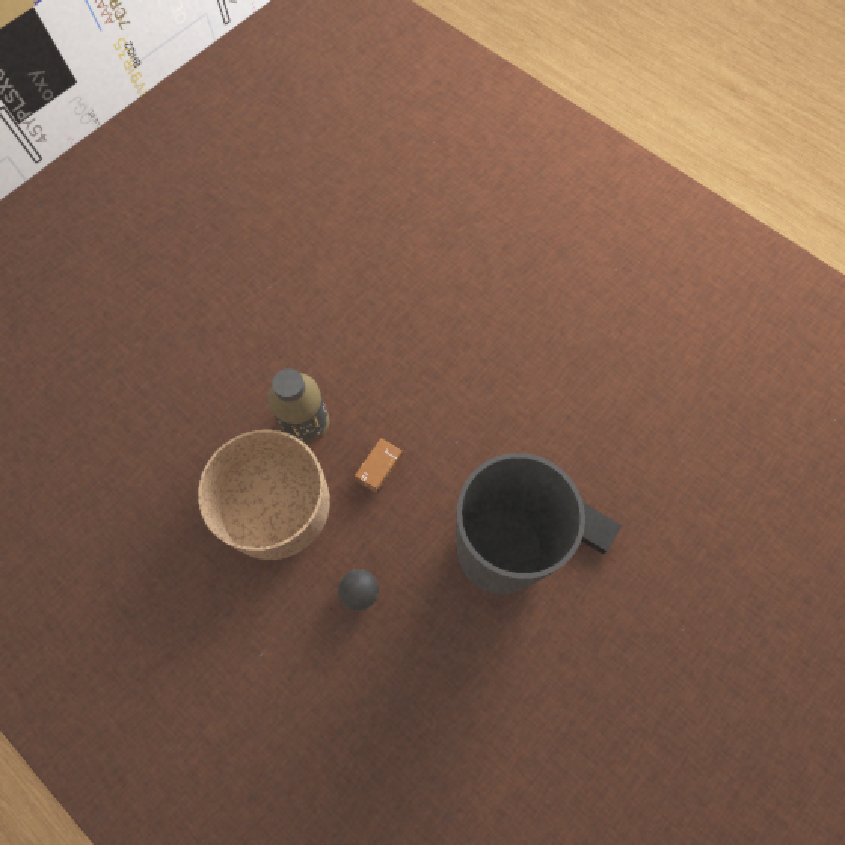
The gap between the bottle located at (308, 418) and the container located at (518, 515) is 18 cm.
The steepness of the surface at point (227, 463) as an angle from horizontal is 88 degrees.
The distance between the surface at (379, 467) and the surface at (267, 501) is 12 cm.
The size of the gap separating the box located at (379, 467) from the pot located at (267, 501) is 3 cm.
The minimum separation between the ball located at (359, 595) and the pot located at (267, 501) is 5 cm.
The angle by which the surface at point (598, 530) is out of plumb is 90 degrees.
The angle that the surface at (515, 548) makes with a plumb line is 90 degrees.
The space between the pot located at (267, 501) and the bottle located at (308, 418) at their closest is 1 cm.
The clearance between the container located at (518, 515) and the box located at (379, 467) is 9 cm.
